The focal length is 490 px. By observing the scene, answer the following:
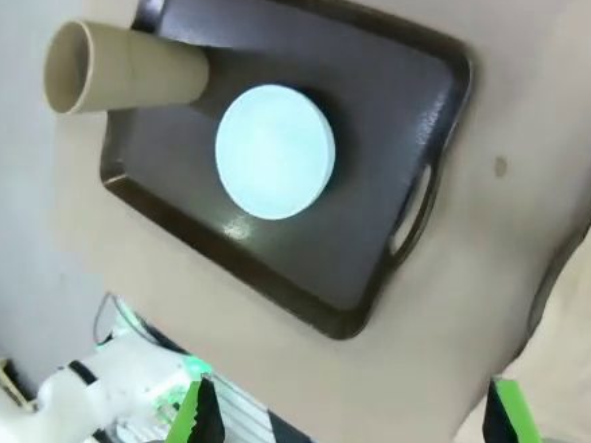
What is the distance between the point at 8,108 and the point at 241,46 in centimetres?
255.4

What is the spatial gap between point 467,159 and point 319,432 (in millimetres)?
338

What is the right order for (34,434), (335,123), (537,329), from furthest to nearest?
(34,434), (335,123), (537,329)

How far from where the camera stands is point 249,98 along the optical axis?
417 millimetres

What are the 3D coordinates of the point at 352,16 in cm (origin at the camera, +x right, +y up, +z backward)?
(4.6, 17.9, -40.0)

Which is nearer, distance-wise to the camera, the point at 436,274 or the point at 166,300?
the point at 436,274

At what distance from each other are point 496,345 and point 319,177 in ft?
0.69

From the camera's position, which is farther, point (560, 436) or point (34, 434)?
point (34, 434)

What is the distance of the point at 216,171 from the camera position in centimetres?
52.0

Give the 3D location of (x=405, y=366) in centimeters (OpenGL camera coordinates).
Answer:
(10.5, -13.9, -44.4)

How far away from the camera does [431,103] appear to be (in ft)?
1.28

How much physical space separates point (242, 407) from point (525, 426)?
0.73 m

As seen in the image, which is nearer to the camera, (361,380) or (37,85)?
(361,380)

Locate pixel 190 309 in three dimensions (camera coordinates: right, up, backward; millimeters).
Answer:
(-130, -105, -585)

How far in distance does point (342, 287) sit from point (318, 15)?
0.26 metres

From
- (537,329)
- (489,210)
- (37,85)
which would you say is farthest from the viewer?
(37,85)

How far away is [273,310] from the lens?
516 millimetres

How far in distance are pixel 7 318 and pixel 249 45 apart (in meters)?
3.17

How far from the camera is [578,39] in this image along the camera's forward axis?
12.52 inches

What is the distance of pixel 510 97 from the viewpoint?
35.6 cm

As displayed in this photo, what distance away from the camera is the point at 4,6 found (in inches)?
92.80

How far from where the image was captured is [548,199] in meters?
0.35

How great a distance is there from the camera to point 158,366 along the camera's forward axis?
767mm
